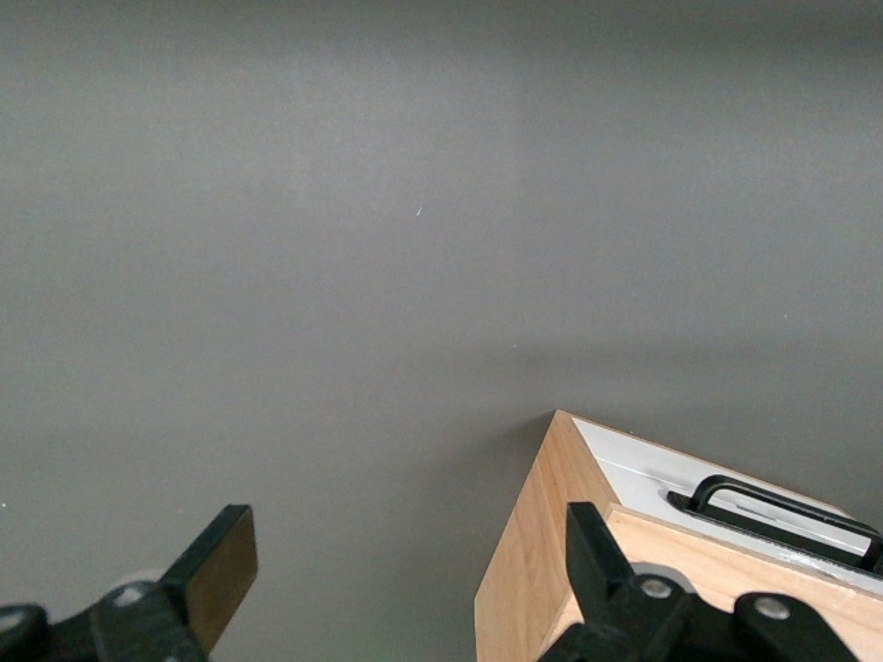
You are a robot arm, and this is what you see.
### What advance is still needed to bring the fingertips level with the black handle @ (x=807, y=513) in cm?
26.7 cm

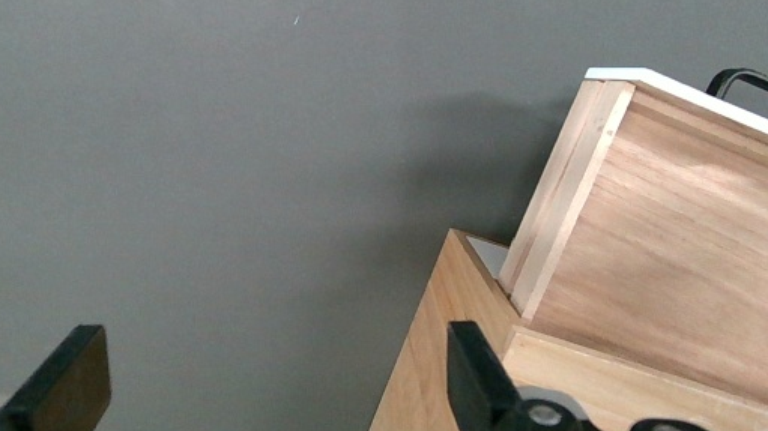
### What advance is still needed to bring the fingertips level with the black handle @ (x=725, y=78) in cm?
26.0 cm

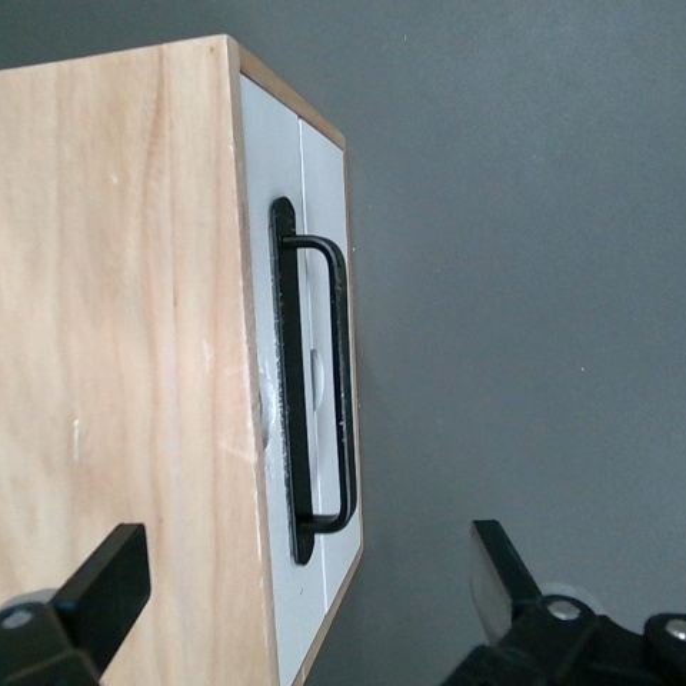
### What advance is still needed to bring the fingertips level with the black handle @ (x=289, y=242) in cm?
13.6 cm

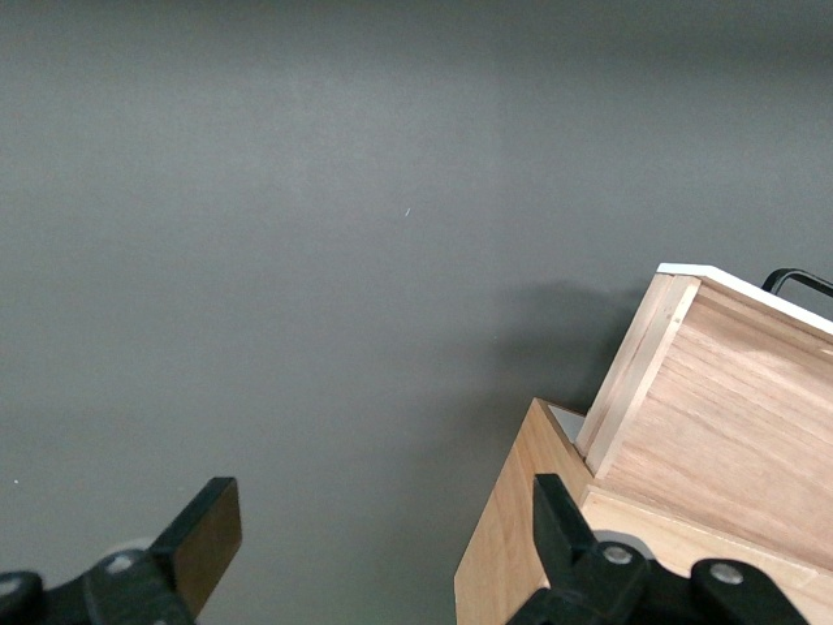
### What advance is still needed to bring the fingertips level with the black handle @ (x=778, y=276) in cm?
25.3 cm

